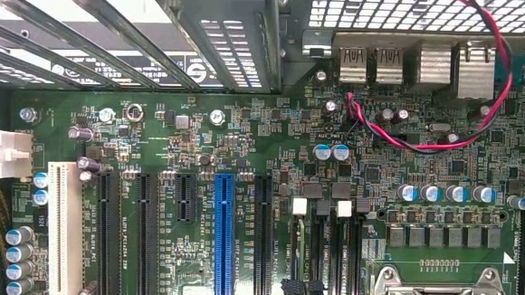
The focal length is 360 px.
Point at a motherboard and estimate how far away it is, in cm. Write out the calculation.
Position in the image: (179, 204)
Opposite edges: (31, 238), (520, 216)
Apparent size = √((520 - 31)² + (238 - 216)²) = 489 px
Real size ≈ 26.4 cm
Distance from the camera = focal length · real size / apparent size = 360 · 26.4 / 489 = 19.4 cm
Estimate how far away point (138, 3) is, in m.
0.089
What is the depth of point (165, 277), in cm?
19.2
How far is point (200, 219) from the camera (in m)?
0.191
